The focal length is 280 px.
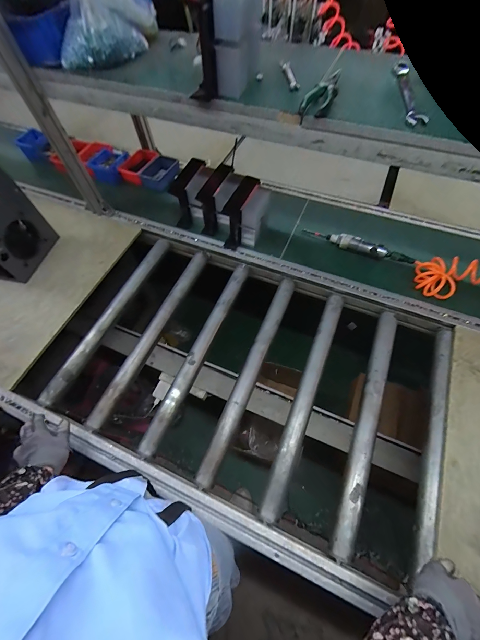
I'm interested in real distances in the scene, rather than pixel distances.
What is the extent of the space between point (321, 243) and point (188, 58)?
0.588 metres

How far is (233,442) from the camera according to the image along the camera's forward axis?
3.827 feet

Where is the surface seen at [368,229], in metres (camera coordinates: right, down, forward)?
(0.425, -0.299, 0.911)

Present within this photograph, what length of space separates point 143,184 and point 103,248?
0.306 m

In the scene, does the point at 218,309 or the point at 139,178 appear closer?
the point at 218,309

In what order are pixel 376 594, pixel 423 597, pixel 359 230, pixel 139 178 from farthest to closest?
1. pixel 139 178
2. pixel 359 230
3. pixel 376 594
4. pixel 423 597

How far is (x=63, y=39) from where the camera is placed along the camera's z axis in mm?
669

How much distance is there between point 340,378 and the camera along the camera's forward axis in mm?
1600

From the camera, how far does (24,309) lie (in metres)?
0.807

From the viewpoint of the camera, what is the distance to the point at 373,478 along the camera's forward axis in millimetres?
1095

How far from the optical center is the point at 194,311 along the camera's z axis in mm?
1474

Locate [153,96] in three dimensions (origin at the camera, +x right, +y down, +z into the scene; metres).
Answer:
(-0.182, -0.473, 0.582)

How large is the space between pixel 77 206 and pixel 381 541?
1.697m

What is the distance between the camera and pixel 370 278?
839mm

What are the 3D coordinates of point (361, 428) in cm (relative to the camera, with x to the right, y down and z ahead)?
(27.9, 24.9, 63.0)

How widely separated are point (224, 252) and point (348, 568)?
0.820 metres

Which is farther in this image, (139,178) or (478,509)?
(139,178)

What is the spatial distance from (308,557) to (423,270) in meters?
0.743

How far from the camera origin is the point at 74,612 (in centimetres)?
17.5

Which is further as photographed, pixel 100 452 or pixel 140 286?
pixel 140 286

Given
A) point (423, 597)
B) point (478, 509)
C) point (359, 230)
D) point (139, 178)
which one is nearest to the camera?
point (423, 597)

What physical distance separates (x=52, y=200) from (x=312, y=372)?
1195mm

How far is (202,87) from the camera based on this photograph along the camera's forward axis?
56.3cm
